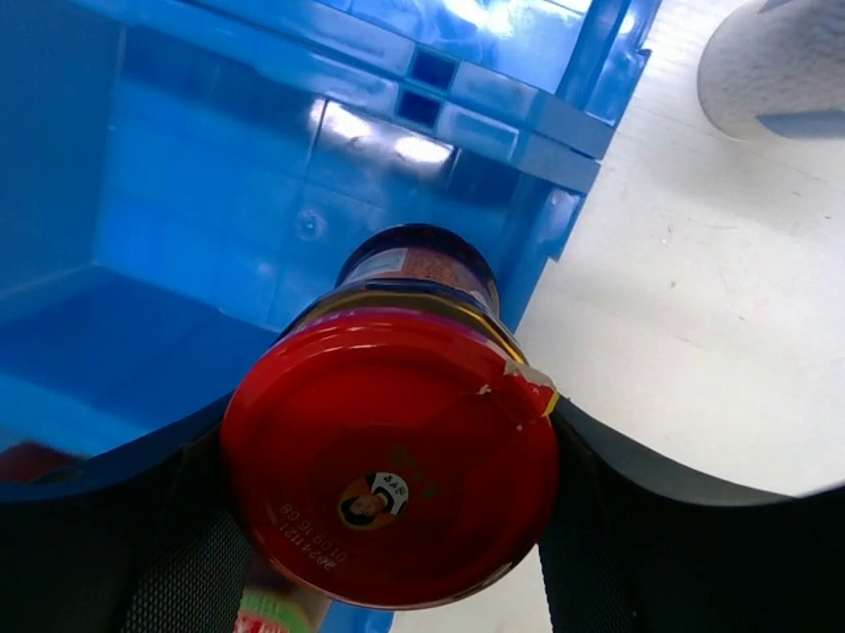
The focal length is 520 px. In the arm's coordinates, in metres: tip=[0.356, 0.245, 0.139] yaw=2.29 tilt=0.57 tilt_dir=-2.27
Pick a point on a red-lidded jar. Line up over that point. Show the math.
Red-lidded jar: pixel (391, 447)
Going straight down, the gripper lands at: (400, 381)
Error right in the picture ≈ 0.006 m
Error up in the picture ≈ 0.010 m (measured parallel to the ground, though from here the point appears below the landing spot)
Picture right, in the arm's axes = (cos(yaw), sin(yaw)) = (cos(2.29), sin(2.29)) = (-0.659, 0.752)
Picture up, in the arm's axes = (-sin(yaw), cos(yaw)) = (-0.752, -0.659)
Move = error right · picture right + error up · picture up = 0.006 · (-0.659, 0.752) + 0.010 · (-0.752, -0.659) = (-0.011, -0.002) m
Goal = tip + move = (0.356, 0.245) + (-0.011, -0.002) = (0.345, 0.243) m
Length of the move = √((-0.011)² + (-0.002)²) = 0.011 m
Lined up before the move (within 0.02 m)? 0.011 < 0.02, so yes
